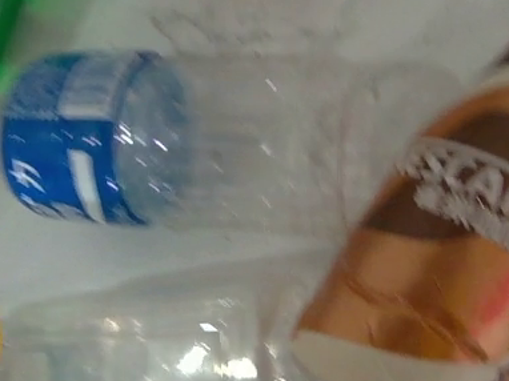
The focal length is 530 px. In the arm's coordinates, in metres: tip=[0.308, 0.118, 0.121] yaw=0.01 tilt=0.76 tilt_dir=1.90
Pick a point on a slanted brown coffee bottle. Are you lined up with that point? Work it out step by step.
Slanted brown coffee bottle: pixel (468, 232)
Spot straight below the gripper: (316, 302)
Offset right in the picture ≈ 0.041 m
Offset up in the picture ≈ 0.018 m
Picture right, in the arm's axes = (cos(yaw), sin(yaw)) = (cos(0.01), sin(0.01)) = (1.000, 0.010)
Picture up, in the arm's axes = (-sin(yaw), cos(yaw)) = (-0.010, 1.000)
Move = offset right × picture right + offset up × picture up = 0.041 × (1.000, 0.010) + 0.018 × (-0.010, 1.000) = (0.041, 0.018) m
Goal = tip + move = (0.308, 0.118) + (0.041, 0.018) = (0.349, 0.136) m
Distance to move = √(0.041² + 0.018²) = 0.045 m
Lined up (within 0.02 m)? 0.045 ≥ 0.02, so no
